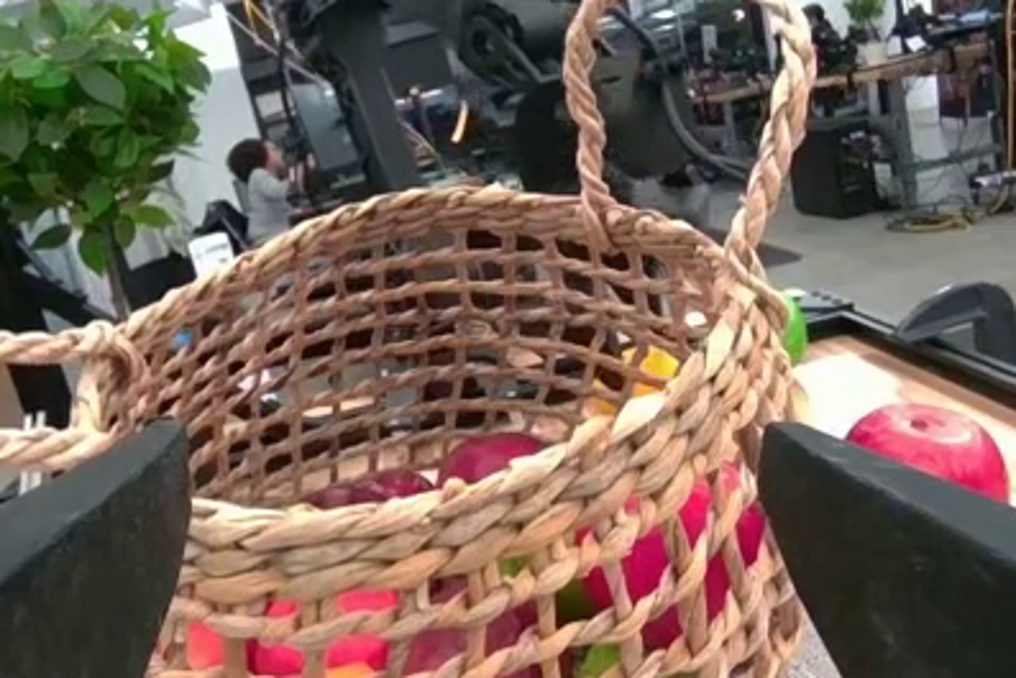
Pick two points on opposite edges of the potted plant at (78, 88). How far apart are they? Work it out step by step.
True size ~ 17.7 cm
Edge pixels: (7, 216), (123, 9)
Size in the image = sqrt((123 - 7)**2 + (216 - 9)**2) = 237 px
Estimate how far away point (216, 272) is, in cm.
39.1
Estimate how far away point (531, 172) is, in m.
0.542
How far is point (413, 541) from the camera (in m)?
0.195
